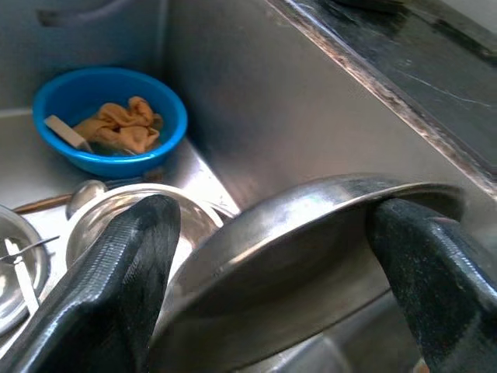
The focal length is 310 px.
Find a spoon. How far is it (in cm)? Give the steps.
Pixel: (81, 195)
Opposite edges: (66, 207), (101, 182)
Size in the image = √((101 − 66)² + (207 − 182)²) = 43 px
Real size ≈ 4.3 cm
Depth = focal length × real size / size in the image = 310 × 4.3 / 43 = 31.0 cm
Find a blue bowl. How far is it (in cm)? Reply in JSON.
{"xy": [109, 164], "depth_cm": 32.5}
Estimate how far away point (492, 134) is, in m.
0.201
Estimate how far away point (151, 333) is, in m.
0.076
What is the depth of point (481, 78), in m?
0.262
